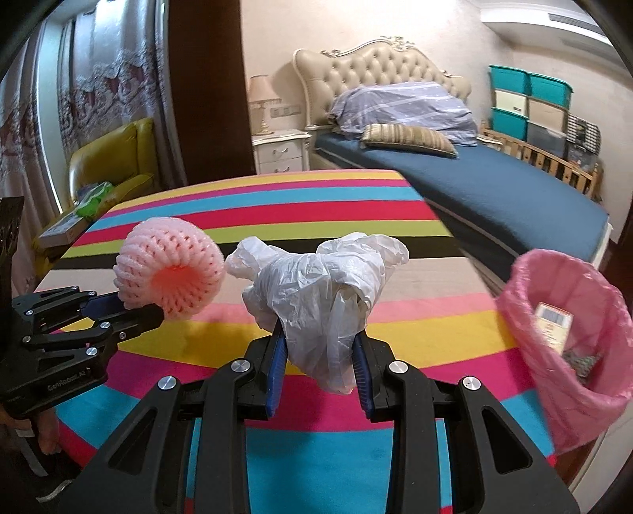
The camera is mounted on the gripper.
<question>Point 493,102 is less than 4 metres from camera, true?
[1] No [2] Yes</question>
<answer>[2] Yes</answer>
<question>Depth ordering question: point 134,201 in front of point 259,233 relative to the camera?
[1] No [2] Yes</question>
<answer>[1] No</answer>
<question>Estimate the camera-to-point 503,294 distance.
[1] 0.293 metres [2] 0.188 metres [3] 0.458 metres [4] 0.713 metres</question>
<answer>[2] 0.188 metres</answer>
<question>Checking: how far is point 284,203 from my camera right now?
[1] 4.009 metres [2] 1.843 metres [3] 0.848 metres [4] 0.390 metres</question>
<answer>[4] 0.390 metres</answer>
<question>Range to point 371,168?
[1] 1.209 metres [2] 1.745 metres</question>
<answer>[1] 1.209 metres</answer>
